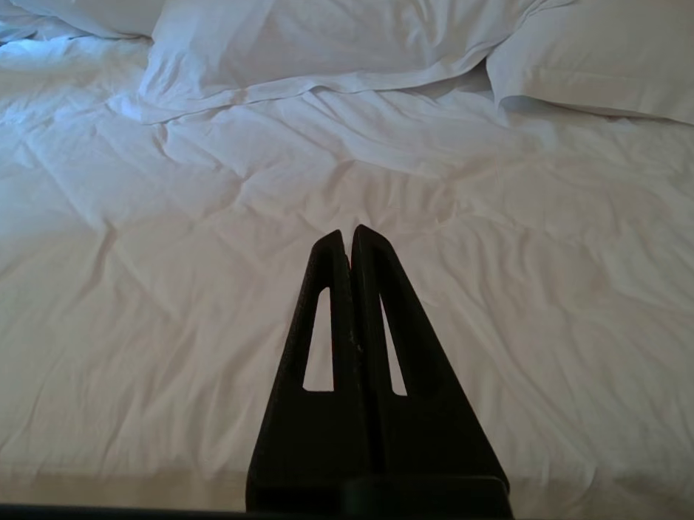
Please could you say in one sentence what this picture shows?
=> The picture shows a black two-fingered gripper held over a bed made up in white linen.
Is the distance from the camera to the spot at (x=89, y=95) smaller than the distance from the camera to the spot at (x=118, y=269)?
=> No.
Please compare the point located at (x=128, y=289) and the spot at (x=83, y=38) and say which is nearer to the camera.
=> The point located at (x=128, y=289).
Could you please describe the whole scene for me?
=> A bed with rumpled white bedding fills the view, with white pillows along the far side. A black gripper with its two fingers close together reaches in from the bottom of the photo. The light looks bluish towards the upper left and warmer elsewhere.
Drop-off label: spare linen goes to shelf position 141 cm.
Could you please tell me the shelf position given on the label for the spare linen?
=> The label gives the shelf position as 141 cm.
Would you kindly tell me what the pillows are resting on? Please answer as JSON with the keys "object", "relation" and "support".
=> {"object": "pillows", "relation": "on", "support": "bed"}
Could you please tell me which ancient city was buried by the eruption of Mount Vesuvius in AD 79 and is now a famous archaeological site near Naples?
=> That city was Pompeii.
